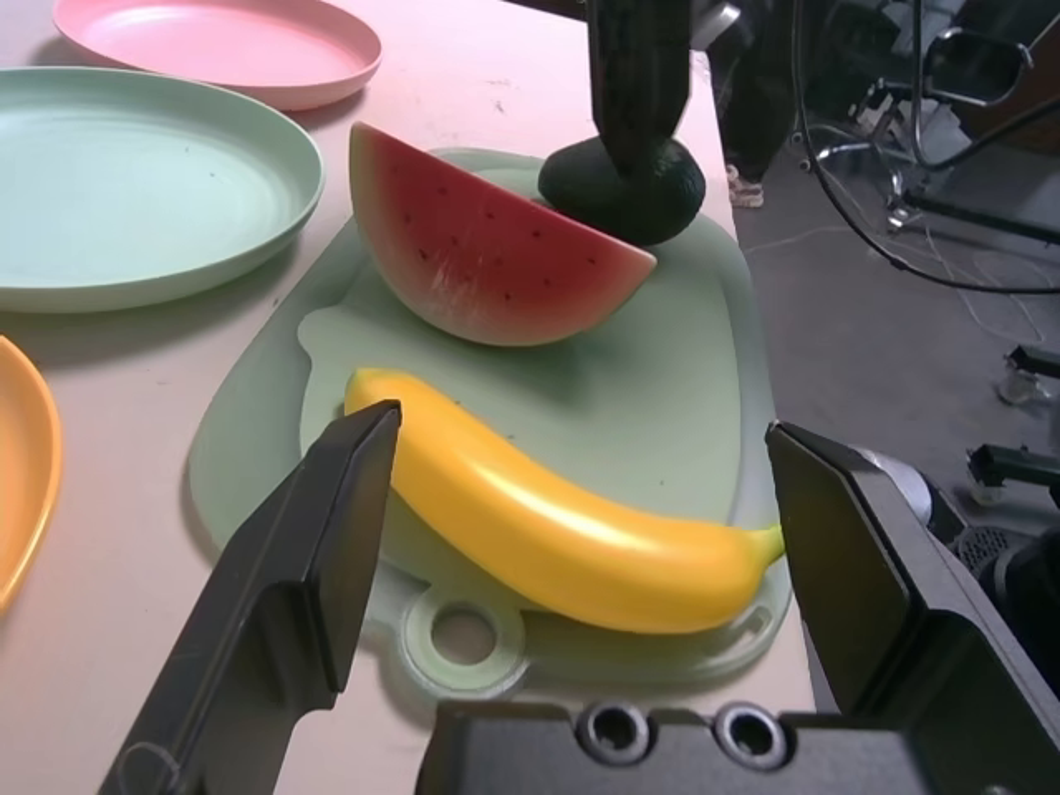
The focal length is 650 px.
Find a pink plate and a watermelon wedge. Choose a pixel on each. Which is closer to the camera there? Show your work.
Pink plate: at (292, 53), depth ≈ 47.3 cm
Watermelon wedge: at (487, 264), depth ≈ 26.3 cm
Comparison: 26.3 < 47.3
Closer: watermelon wedge
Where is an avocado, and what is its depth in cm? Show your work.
Position in the image: (646, 206)
Edges: (538, 190), (704, 194)
Size in pixels = √((704 - 538)² + (194 - 190)²) = 166 px
Real size ≈ 8.9 cm
Distance = focal length × real size / size in pixels = 650 × 8.9 / 166 = 34.8 cm
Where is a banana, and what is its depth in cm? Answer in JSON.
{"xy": [616, 567], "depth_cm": 18.0}
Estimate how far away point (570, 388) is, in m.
0.276
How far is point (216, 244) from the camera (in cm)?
29.5
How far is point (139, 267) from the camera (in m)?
0.274
